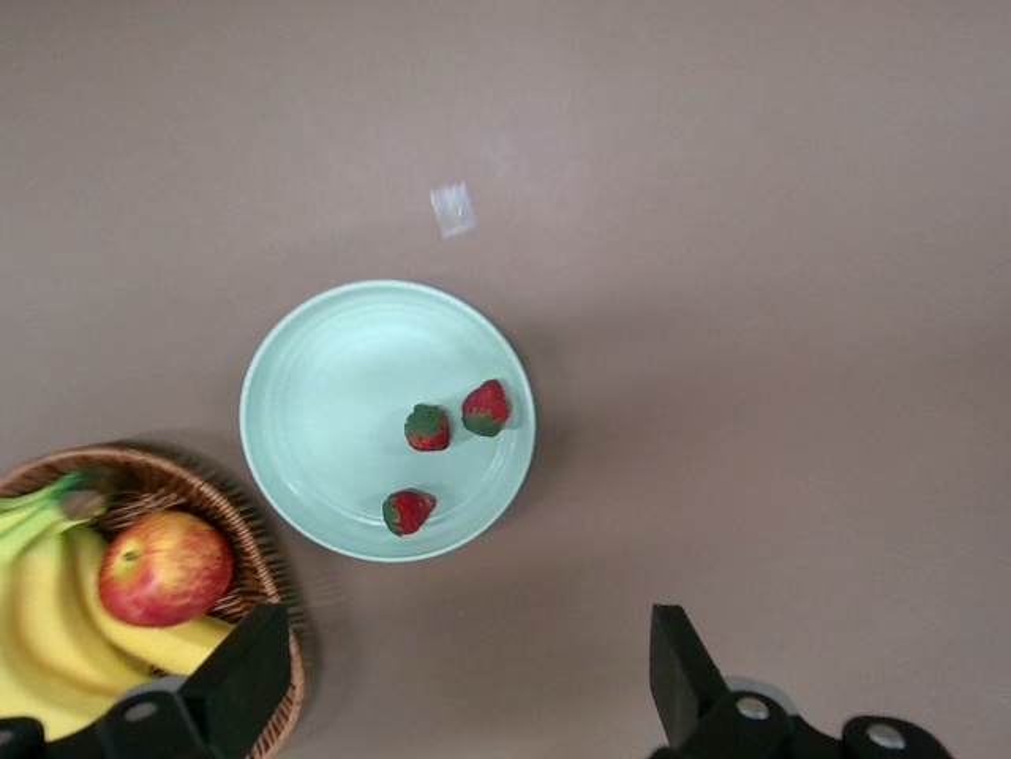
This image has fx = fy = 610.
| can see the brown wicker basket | yep |
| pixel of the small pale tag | 455,209 |
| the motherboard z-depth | can't see any motherboard |
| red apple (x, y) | 163,570 |
